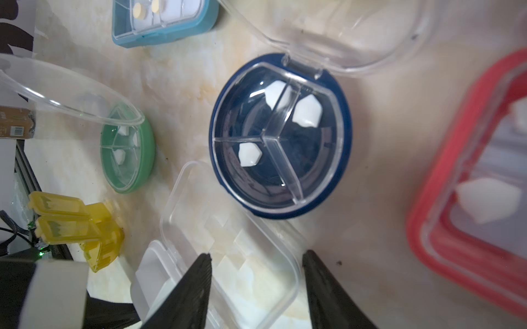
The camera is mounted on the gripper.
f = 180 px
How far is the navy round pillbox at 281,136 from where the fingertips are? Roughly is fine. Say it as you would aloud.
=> Six centimetres.
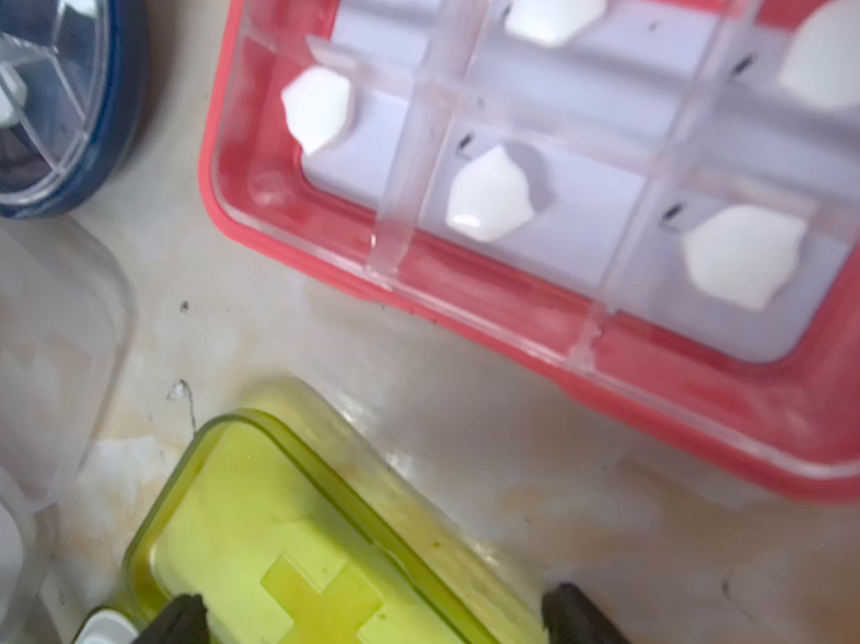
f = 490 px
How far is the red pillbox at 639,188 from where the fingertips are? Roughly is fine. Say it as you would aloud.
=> Nine centimetres.
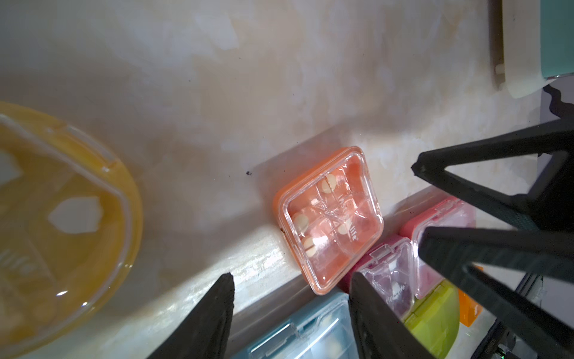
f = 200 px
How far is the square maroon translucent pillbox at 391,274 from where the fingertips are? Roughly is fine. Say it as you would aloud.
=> Eleven centimetres.
